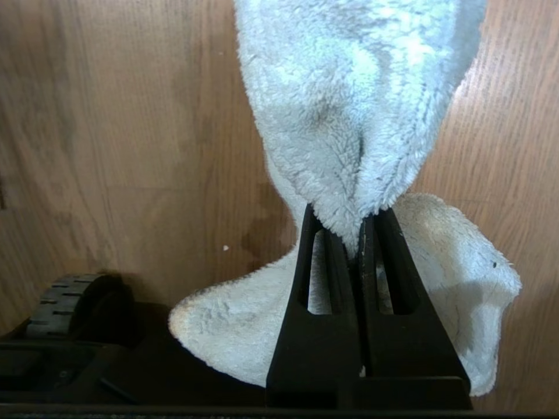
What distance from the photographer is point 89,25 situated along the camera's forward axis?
45.6 cm

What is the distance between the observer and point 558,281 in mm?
481

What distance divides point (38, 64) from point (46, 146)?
0.102m

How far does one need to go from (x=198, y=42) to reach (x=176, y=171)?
16.2 cm

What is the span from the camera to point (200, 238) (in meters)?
0.535

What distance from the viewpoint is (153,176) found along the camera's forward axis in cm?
51.3

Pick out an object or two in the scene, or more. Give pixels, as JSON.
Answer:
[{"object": "cloth", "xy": [349, 105]}]

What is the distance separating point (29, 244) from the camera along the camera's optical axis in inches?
22.84

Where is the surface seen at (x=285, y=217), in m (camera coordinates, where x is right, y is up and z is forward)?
(0.008, -0.013, 0.505)

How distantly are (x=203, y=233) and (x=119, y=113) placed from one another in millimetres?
185

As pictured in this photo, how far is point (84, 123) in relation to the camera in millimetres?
502

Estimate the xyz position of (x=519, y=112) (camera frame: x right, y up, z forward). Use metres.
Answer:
(0.277, 0.112, 0.409)

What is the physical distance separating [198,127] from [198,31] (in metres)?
0.109

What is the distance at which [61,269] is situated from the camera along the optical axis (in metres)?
0.589

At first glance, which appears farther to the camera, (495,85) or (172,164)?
(172,164)

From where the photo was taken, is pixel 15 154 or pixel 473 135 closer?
pixel 473 135

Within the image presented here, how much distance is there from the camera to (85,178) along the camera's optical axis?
20.83 inches

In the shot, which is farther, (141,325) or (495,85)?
(141,325)
